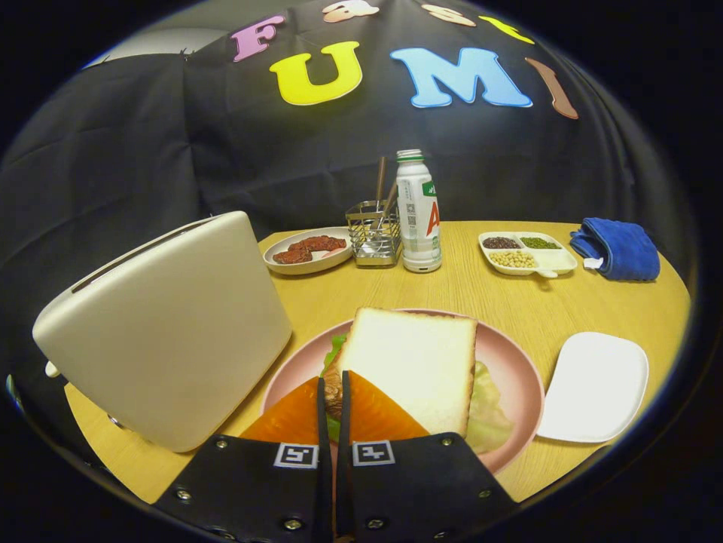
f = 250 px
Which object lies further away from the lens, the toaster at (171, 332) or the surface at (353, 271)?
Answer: The surface at (353, 271).
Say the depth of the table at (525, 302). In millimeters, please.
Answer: 268mm.
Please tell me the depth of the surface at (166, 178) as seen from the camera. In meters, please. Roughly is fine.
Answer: 0.63m.
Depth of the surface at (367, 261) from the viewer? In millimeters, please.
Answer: 421mm.
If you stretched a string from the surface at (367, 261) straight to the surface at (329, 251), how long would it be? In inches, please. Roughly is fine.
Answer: 4in.
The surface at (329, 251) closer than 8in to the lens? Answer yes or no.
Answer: No.
